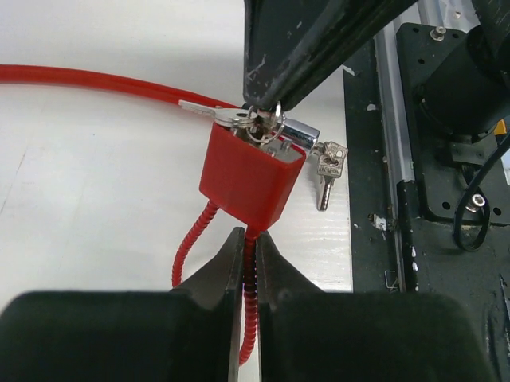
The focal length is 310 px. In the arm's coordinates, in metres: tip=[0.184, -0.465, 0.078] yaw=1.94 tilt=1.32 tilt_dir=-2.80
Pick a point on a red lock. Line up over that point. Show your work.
Red lock: pixel (249, 181)
Spot straight below the gripper: (249, 233)
Error right in the picture ≈ -0.004 m
Error up in the picture ≈ 0.003 m
Picture right, in the arm's axes = (cos(yaw), sin(yaw)) = (cos(1.94), sin(1.94)) = (-0.361, 0.933)
Picture up, in the arm's axes = (-sin(yaw), cos(yaw)) = (-0.933, -0.361)
Move = error right × picture right + error up × picture up = -0.004 × (-0.361, 0.933) + 0.003 × (-0.933, -0.361) = (-0.001, -0.005) m
Goal = tip + move = (0.184, -0.465) + (-0.001, -0.005) = (0.183, -0.470) m
Length of the move = √((-0.001)² + (-0.005)²) = 0.005 m
Lined up already (within 0.02 m)? 0.005 < 0.02, so yes
